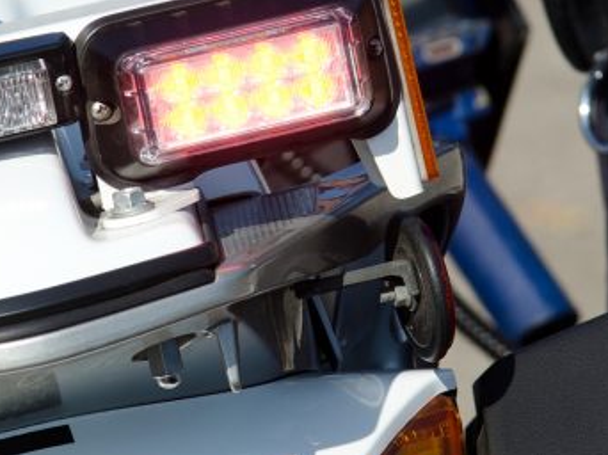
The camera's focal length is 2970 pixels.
[request] Figure out whether the metal ring on belt at [592, 98] or the red led light bar at [237, 75] is nearer the camera.
[reply] The red led light bar.
